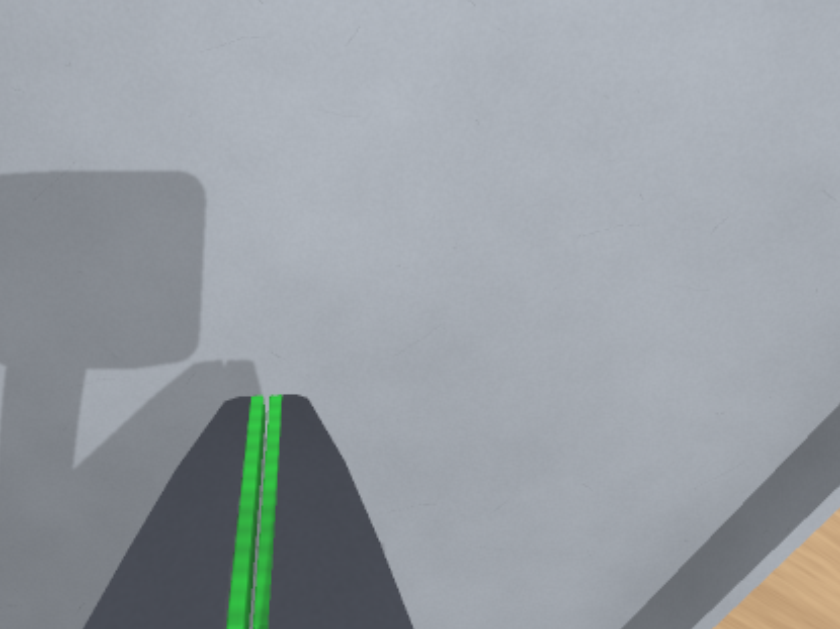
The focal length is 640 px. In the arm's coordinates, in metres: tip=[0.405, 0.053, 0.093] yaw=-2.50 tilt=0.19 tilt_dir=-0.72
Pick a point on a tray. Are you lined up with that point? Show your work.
Tray: pixel (330, 215)
Where the gripper would land: (288, 292)
Error right in the image ~ 0.008 m
Error up in the image ~ 0.016 m
Image right, in the arm's axes = (cos(yaw), sin(yaw)) = (cos(-2.50), sin(-2.50)) = (-0.801, -0.598)
Image up, in the arm's axes = (-sin(yaw), cos(yaw)) = (0.598, -0.801)
Move = error right * image right + error up * image up = 0.008 * (-0.801, -0.598) + 0.016 * (0.598, -0.801) = (0.003, -0.018) m
Goal = tip + move = (0.405, 0.053) + (0.003, -0.018) = (0.408, 0.035) m
Length of the move = sqrt(0.003**2 + (-0.018)**2) = 0.018 m
Lined up (within 0.02 m)? 0.018 < 0.02, so yes
